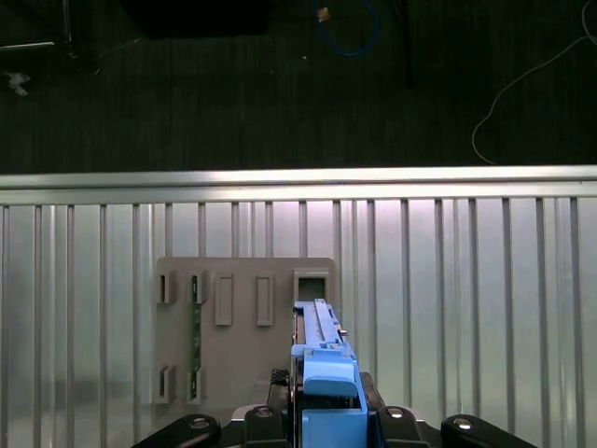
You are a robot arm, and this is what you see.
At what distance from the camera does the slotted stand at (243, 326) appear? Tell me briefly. 0.420 metres or so.
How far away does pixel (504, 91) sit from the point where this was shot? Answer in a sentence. Its depth is about 1.261 metres.
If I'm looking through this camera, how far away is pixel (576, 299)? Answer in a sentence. It's 0.430 metres away.
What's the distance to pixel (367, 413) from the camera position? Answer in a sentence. I'd say 0.115 metres.
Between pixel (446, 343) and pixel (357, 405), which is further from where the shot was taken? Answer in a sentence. It would be pixel (446, 343).
